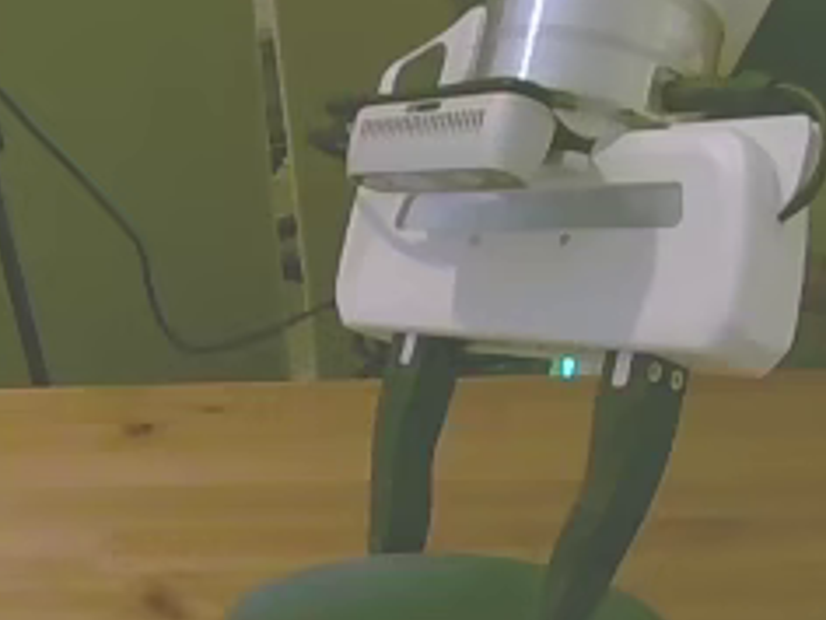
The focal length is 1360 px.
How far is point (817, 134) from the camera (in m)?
0.416
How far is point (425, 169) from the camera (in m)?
0.520
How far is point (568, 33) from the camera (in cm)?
45.1
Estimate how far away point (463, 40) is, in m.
0.485
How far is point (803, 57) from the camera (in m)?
0.552
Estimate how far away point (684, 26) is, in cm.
45.8
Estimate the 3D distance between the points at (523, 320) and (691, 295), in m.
0.072
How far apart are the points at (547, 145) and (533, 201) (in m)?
0.023
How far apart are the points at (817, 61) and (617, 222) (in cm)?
16.6
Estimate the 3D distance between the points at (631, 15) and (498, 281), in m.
0.099
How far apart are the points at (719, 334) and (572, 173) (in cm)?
9.2
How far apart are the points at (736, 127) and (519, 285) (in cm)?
9.3
